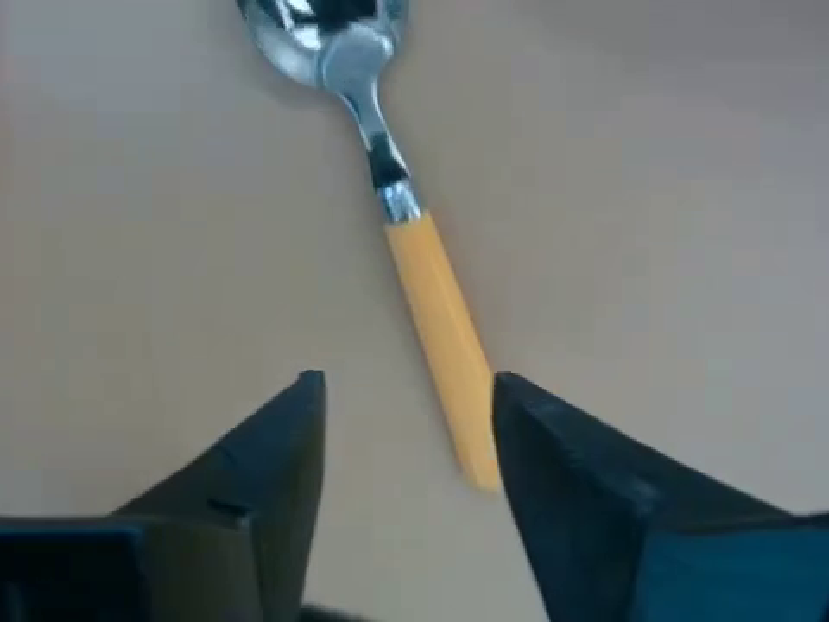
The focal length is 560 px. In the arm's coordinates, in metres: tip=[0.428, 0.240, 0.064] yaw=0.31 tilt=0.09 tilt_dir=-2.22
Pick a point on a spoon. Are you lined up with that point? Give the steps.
Spoon: at (399, 225)
Where the gripper would land: (420, 285)
Error right in the image ≈ -0.007 m
Error up in the image ≈ 0.018 m
Image right, in the arm's axes = (cos(yaw), sin(yaw)) = (cos(0.31), sin(0.31)) = (0.952, 0.305)
Image up, in the arm's axes = (-sin(yaw), cos(yaw)) = (-0.305, 0.952)
Move = error right × image right + error up × image up = -0.007 × (0.952, 0.305) + 0.018 × (-0.305, 0.952) = (-0.012, 0.015) m
Target = tip + move = (0.428, 0.240) + (-0.012, 0.015) = (0.416, 0.255) m
Length of the move = √((-0.012)² + 0.015²) = 0.019 m
Lined up (within 0.02 m)? 0.019 < 0.02, so yes
